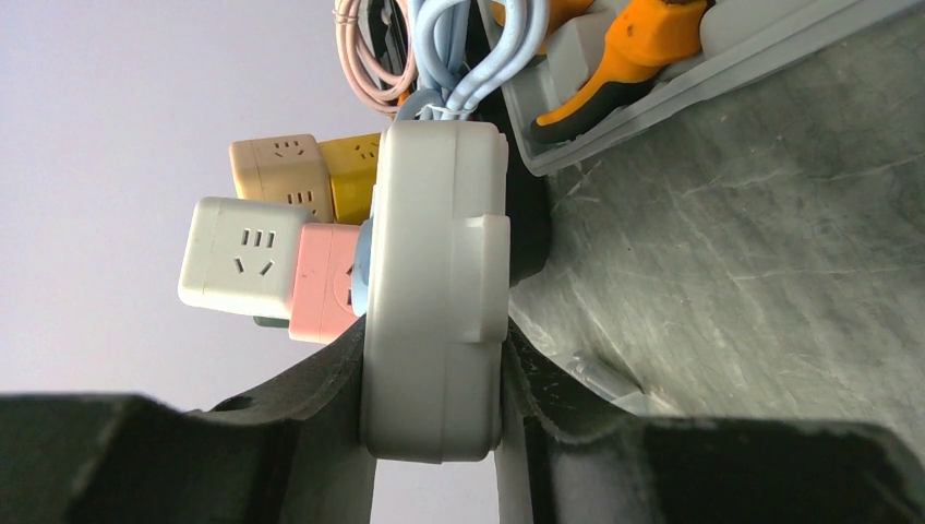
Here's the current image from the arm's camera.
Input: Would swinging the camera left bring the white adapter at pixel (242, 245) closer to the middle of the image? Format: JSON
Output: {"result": "yes"}
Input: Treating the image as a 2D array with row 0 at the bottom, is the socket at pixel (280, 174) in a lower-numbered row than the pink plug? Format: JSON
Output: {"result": "no"}
